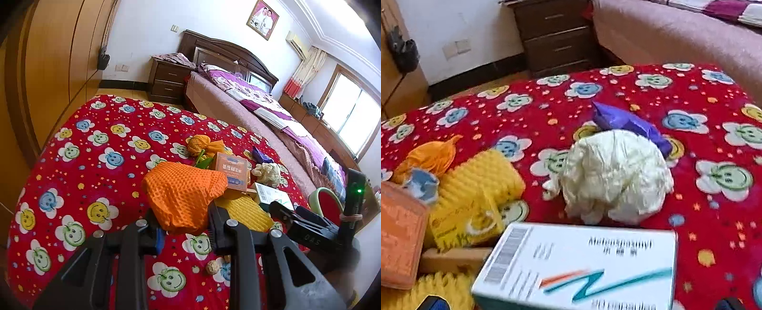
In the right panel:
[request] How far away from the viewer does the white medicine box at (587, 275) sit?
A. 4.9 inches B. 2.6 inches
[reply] A
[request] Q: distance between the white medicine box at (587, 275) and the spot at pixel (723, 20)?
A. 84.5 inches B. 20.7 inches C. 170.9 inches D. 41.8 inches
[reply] D
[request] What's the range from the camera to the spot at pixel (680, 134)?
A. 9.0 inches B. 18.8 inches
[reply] A
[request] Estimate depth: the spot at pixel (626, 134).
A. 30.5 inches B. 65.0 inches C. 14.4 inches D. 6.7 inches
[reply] D
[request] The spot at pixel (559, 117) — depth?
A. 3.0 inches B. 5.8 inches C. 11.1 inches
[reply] C
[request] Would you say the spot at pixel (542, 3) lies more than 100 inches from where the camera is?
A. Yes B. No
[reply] B
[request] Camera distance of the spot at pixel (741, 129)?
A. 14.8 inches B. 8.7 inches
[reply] B
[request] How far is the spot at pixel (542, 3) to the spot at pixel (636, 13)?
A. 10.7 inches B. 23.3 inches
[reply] B
